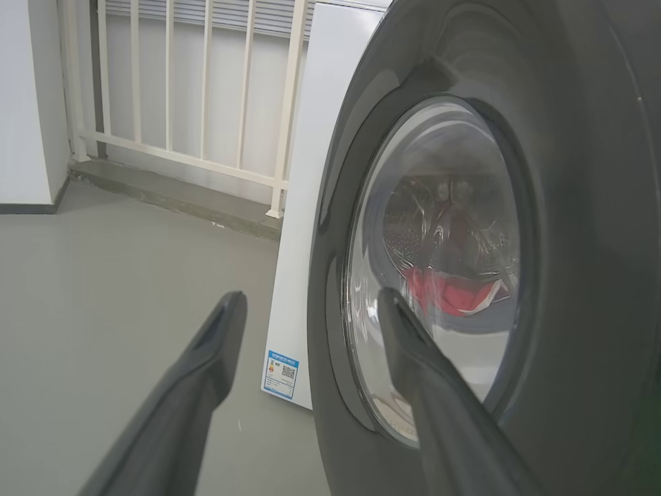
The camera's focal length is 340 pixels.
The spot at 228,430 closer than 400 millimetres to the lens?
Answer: No.
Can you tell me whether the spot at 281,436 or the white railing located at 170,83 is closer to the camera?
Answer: spot at 281,436
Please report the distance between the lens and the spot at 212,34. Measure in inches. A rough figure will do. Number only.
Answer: 56
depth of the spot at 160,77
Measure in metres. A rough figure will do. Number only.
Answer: 1.56
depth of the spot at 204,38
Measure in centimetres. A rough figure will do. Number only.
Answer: 142
